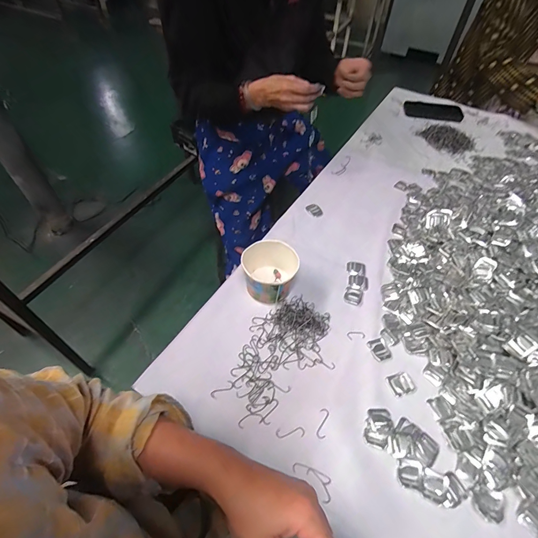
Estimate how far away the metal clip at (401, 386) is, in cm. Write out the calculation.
Opposite edges: (390, 388), (412, 380)
True size ≈ 3.6 cm
Size in the image = √((412 − 390)² + (388 − 380)²) = 23 px
Focal length ≈ 320 px
Depth = focal length × true size / size in the image = 320 × 3.6 / 23 = 50.1 cm
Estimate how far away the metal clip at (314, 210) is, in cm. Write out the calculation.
Opposite edges: (306, 210), (322, 210)
True size ≈ 3.7 cm
Size in the image = 322 − 306 = 16 px
Depth = focal length × true size / size in the image = 320 × 3.7 / 16 = 74.0 cm
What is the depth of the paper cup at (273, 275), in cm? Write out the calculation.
Opposite edges: (270, 239), (270, 304)
True size ≈ 11.3 cm
Size in the image = 304 − 239 = 65 px
Depth = focal length × true size / size in the image = 320 × 11.3 / 65 = 55.6 cm
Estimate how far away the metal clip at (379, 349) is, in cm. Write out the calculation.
Opposite edges: (372, 339), (385, 359)
True size ≈ 3.9 cm
Size in the image = √((385 − 372)² + (359 − 339)²) = 24 px
Depth = focal length × true size / size in the image = 320 × 3.9 / 24 = 52.0 cm
